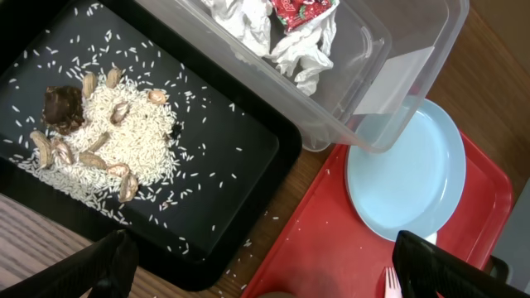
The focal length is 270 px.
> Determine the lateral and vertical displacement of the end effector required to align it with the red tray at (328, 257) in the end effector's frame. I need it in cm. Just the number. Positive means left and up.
[-7.7, -18.9]
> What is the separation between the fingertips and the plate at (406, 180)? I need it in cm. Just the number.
32.0
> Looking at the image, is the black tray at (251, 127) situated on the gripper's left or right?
left
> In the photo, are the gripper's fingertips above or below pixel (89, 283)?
above
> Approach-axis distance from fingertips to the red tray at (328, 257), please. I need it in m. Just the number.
0.164
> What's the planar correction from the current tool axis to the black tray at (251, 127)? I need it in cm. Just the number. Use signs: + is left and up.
[1.5, -3.7]
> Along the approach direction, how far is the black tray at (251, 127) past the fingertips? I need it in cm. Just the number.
20.7
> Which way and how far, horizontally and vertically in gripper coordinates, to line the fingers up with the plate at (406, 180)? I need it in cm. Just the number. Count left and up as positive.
[-18.7, -12.1]
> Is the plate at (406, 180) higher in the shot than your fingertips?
yes
